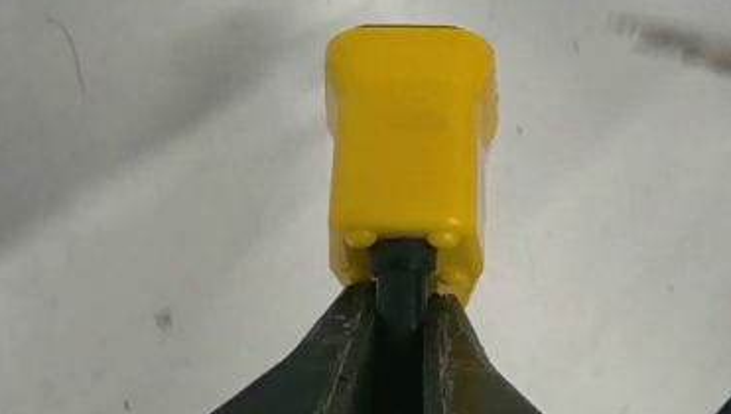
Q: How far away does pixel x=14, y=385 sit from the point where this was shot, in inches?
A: Close to 8.0in.
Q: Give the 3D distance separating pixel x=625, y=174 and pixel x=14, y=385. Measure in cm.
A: About 22.8cm.
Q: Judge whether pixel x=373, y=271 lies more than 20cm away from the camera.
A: no
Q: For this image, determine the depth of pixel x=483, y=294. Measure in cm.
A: Estimated at 29.3cm.
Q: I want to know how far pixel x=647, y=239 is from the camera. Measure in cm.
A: Roughly 34.6cm from the viewpoint.
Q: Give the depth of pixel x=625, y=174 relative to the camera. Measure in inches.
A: Estimated at 12.9in.
